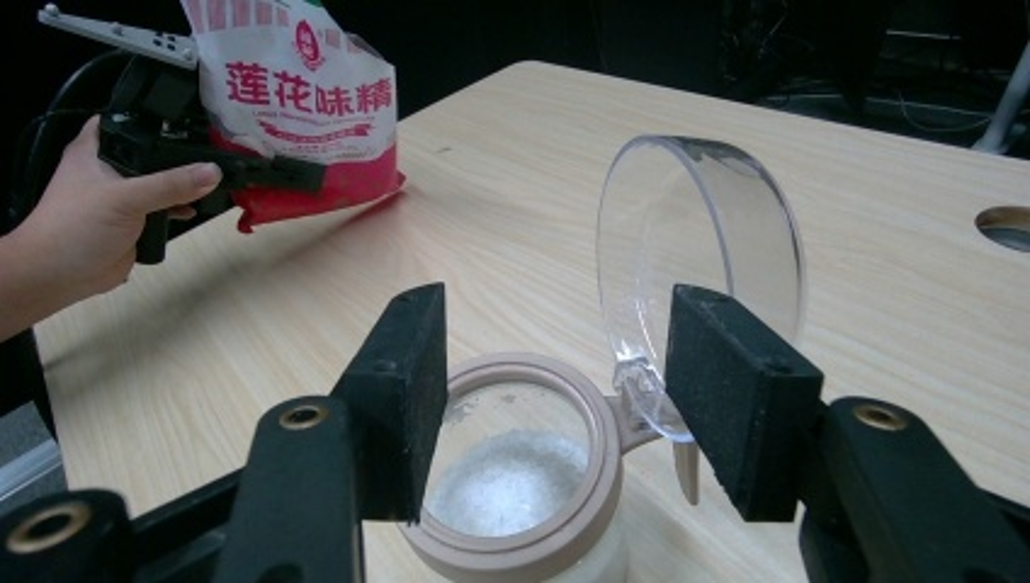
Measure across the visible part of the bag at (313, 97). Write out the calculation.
Real size ≈ 12.8 cm
Edges: (209, 117), (395, 82)
Apparent size = √((395 - 209)² + (117 - 82)²) = 189 px
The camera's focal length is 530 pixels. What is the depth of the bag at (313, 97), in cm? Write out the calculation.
Depth = focal length · real size / apparent size = 530 · 12.8 / 189 = 35.9 cm
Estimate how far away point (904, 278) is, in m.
0.314
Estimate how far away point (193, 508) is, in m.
0.063
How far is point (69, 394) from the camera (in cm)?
36.6
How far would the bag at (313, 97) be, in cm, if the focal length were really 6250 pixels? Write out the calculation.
Depth = focal length · real size / apparent size = 6250 · 12.8 / 189 = 423.3 cm
